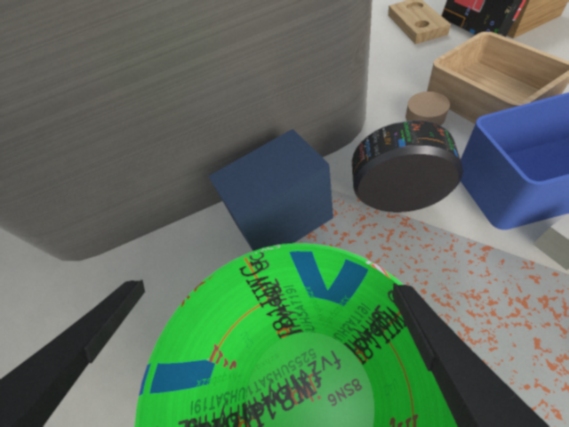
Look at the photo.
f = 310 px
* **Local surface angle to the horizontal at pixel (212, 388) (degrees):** 64 deg
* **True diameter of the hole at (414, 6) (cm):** 2.4 cm
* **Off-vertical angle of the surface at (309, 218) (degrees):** 0 deg
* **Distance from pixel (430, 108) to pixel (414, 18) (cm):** 20.0 cm
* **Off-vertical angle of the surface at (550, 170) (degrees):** 90 deg
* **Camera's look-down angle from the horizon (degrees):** 55 deg
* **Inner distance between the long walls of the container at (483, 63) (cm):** 7.7 cm
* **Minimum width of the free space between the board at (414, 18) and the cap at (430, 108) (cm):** 12.9 cm
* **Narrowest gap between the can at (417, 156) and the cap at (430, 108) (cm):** 7.8 cm
